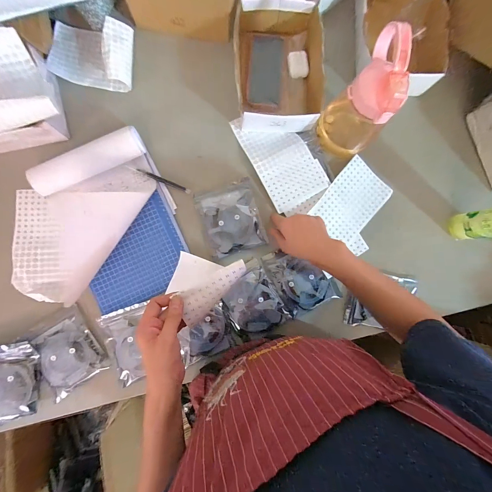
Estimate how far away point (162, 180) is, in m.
0.497
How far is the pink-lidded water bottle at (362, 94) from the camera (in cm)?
44.2
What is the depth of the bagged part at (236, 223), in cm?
51.4
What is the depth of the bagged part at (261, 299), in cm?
50.5
